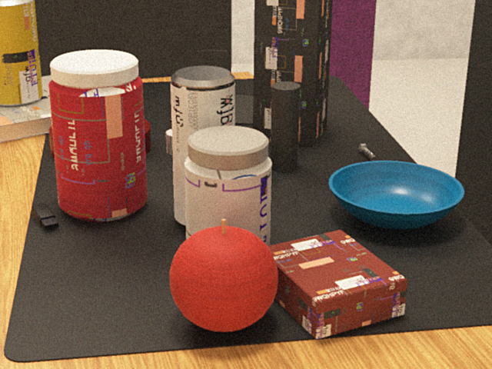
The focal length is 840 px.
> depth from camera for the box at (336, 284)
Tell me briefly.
Around 58.2 centimetres.
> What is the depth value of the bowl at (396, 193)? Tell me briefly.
Somewhere near 78.4 centimetres.
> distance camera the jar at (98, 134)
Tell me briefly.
That's 70.0 centimetres.
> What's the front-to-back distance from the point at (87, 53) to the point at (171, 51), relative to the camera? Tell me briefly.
Around 55.8 centimetres, I think.
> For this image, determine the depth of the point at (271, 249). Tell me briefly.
It's 62.8 centimetres away.
